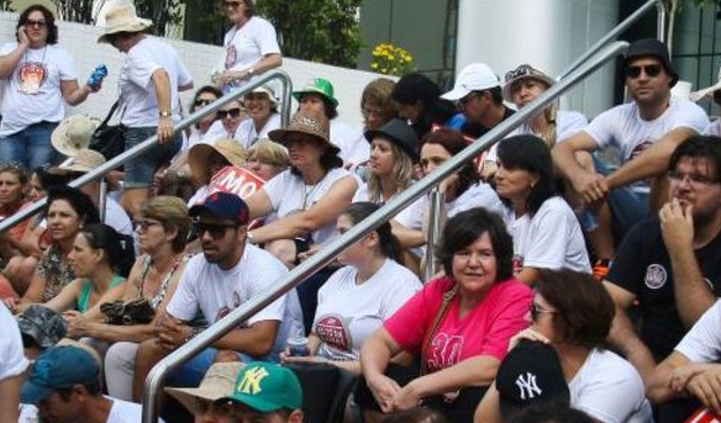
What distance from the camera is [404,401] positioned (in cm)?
542

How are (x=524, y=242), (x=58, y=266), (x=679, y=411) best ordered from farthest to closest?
(x=58, y=266), (x=524, y=242), (x=679, y=411)

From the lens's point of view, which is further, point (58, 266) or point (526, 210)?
point (58, 266)

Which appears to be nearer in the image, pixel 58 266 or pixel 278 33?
pixel 58 266

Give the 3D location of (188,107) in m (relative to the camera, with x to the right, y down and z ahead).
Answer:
(-1.71, -1.03, 13.71)

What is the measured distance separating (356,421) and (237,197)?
5.18 feet

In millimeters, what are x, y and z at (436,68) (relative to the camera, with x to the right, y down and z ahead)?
(1069, -2012, 19206)

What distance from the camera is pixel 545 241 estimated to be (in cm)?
643

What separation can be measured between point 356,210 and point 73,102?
18.8ft

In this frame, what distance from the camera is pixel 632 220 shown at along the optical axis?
23.5 ft

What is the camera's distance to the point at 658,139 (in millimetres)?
7236

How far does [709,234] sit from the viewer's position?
19.0ft

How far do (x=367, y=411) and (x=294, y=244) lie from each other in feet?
7.37

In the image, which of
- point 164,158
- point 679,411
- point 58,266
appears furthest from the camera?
point 164,158

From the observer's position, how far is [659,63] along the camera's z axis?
7.37 meters

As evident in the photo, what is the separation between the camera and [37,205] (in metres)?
8.87

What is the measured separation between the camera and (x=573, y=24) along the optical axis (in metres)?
15.2

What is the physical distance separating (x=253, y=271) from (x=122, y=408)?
1.37 metres

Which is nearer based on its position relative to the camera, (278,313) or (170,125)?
(278,313)

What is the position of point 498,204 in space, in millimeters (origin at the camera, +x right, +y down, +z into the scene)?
(715, -39, 7065)

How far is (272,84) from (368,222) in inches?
273

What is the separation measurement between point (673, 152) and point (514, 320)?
4.10 ft

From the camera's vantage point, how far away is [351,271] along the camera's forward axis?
6933 mm
